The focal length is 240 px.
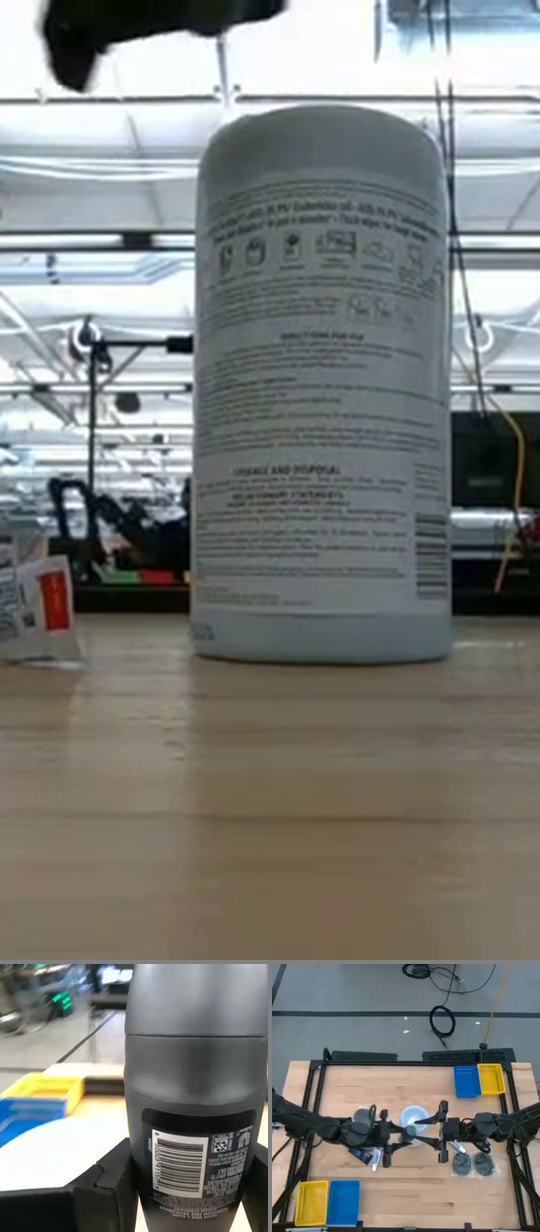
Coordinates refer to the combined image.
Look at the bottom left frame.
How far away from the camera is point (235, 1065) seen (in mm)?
61

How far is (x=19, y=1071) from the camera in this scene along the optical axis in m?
2.847

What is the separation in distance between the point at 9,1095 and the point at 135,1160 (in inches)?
22.12

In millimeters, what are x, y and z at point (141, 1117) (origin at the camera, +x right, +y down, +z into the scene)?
(3, 6, 72)

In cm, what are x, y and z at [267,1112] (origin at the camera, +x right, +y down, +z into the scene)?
(29.8, 3.2, 50.3)

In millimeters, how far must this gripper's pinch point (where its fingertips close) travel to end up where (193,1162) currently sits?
39

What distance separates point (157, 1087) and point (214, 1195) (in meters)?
0.039

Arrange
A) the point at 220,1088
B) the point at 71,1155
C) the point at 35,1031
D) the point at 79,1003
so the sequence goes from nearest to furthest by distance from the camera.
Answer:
the point at 220,1088
the point at 71,1155
the point at 35,1031
the point at 79,1003

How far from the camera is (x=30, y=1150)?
6.72 inches

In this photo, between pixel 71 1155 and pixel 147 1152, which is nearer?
pixel 147 1152

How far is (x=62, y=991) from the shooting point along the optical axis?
4.616 m

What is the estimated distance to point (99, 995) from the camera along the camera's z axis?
1.057m

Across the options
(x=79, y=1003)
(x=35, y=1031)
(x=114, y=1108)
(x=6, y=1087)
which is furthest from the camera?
(x=79, y=1003)

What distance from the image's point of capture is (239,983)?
56mm

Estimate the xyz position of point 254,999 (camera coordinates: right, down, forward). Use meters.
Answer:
(0.031, -0.025, 0.058)

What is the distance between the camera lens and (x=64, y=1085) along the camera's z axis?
0.637 metres

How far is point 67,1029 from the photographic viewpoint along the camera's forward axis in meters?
4.046

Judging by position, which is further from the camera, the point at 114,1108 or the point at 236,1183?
the point at 114,1108

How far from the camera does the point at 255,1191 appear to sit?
0.072 m

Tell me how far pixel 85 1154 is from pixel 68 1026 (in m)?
4.394

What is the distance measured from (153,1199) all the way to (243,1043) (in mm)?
58

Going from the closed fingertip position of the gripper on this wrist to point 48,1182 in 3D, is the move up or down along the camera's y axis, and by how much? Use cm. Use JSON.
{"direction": "down", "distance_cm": 3.0}

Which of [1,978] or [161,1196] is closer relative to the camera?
[161,1196]

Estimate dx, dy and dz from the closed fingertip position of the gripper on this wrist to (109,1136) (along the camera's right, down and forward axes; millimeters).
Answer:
(-41, 7, 67)

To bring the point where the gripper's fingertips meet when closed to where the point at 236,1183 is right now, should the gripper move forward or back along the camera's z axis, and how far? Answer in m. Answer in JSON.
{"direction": "back", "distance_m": 0.033}

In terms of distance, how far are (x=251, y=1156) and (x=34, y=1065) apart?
3131 mm
